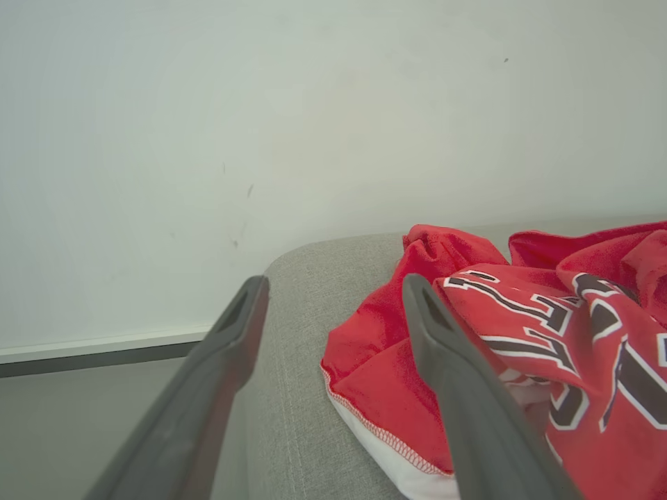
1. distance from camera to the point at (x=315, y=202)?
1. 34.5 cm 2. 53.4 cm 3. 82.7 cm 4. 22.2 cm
2.
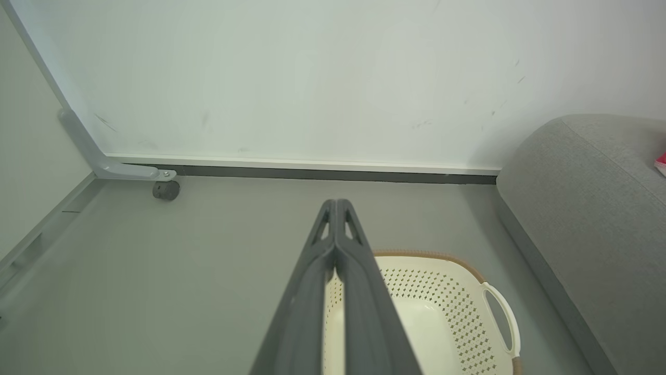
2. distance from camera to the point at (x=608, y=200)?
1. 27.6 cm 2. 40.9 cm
2.
